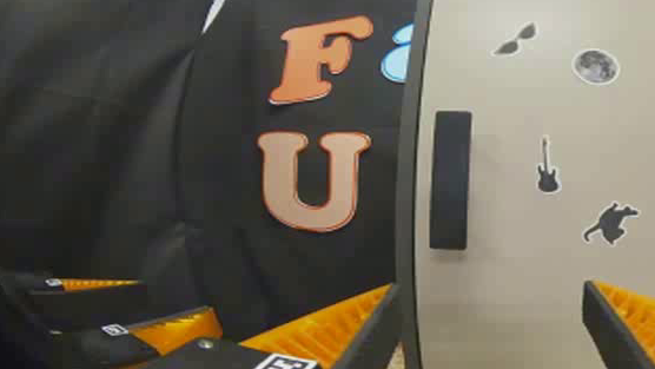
Query: Is pixel [300, 201] further away from the camera than the shut door seen at [609, 269]? Write 1 for yes and 0 for no.
Result: 1
Query: What's the z-distance of the vertical handle seen at [451, 179] from the camera?
Result: Its depth is about 31.8cm.
Query: Would you say pixel [326, 328] lies more than 8cm from where the camera is? Write 1 for yes and 0 for no.
Result: 1
Query: What's the depth to pixel [653, 368]?
Result: 5.8cm or so.
Query: More than 61cm between the camera and pixel [269, 73]? Write 1 for yes and 0 for no.
Result: 1
Query: How far off is pixel [283, 182] from whoever took this picture?
Result: That's 104.3cm.
